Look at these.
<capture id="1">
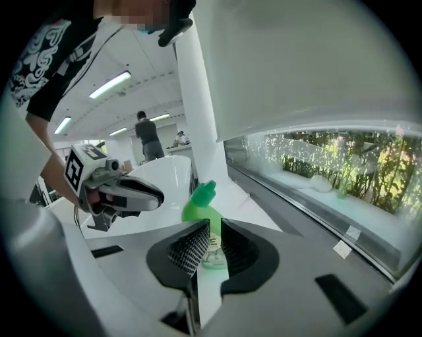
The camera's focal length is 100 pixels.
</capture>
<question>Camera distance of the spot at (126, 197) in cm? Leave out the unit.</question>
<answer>11.9</answer>
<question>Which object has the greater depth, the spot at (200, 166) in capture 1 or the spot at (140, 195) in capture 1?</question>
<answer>spot at (200, 166) in capture 1</answer>
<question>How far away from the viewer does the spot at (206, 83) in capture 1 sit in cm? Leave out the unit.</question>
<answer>54.3</answer>
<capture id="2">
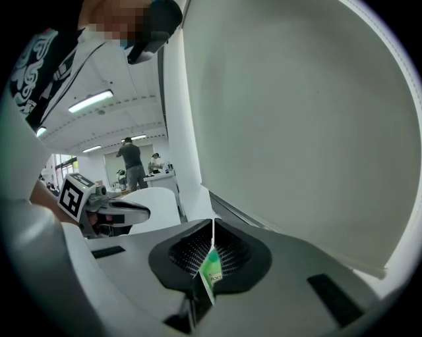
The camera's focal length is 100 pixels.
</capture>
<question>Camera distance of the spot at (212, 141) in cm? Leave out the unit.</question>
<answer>46.3</answer>
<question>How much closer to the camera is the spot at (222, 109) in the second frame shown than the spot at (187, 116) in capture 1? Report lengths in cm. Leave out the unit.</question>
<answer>26.8</answer>
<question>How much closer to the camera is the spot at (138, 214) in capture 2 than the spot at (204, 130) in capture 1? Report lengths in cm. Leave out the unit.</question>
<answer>48.0</answer>
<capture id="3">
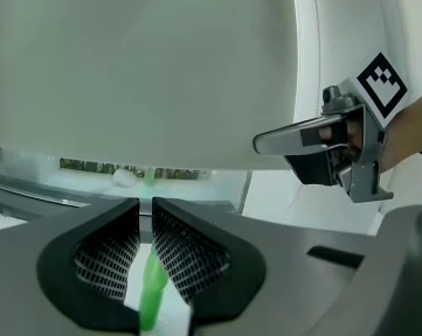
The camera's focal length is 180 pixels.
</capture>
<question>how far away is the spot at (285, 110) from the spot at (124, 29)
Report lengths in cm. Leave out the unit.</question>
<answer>40.9</answer>
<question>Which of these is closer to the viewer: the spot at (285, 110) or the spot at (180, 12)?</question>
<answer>spot at (180, 12)</answer>
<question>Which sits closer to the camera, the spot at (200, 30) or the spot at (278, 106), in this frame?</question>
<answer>spot at (200, 30)</answer>
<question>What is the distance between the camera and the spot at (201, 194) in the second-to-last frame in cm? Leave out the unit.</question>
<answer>76.8</answer>
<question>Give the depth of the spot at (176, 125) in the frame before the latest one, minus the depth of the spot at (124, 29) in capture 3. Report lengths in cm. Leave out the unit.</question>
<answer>41.7</answer>
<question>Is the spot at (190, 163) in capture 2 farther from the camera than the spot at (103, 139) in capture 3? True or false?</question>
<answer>True</answer>
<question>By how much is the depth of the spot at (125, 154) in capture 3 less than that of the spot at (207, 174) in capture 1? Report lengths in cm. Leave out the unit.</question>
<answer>40.2</answer>
